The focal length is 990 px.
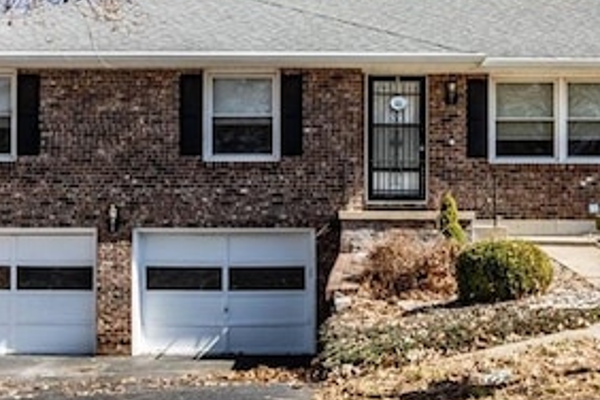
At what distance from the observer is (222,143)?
53.0 ft

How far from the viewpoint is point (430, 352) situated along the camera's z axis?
9.77 meters

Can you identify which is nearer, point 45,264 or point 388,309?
point 388,309

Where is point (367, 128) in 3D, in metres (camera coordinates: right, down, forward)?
(1.17, -1.24, 17.12)

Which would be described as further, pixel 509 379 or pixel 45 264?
pixel 45 264

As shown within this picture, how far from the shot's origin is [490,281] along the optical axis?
11.4 metres

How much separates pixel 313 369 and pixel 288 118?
602 cm

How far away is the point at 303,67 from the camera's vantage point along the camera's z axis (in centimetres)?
1568

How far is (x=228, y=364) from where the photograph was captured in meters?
14.7

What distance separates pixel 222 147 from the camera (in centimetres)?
1616

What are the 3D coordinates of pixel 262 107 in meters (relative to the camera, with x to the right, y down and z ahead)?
(-0.60, -1.51, 16.12)

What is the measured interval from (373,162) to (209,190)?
120 inches

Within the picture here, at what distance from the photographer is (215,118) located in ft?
53.0

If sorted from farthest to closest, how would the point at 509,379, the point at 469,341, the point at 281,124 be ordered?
the point at 281,124 > the point at 469,341 > the point at 509,379

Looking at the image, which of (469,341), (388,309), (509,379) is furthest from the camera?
(388,309)

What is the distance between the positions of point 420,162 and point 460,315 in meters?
6.64

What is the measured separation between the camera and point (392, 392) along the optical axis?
27.5 feet

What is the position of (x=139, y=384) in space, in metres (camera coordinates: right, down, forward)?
(-1.93, 2.22, 12.22)

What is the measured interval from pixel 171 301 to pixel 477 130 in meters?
6.01

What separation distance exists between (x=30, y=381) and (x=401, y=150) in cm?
728

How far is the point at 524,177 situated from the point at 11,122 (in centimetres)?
873

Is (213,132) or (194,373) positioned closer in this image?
(194,373)

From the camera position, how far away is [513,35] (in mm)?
18150
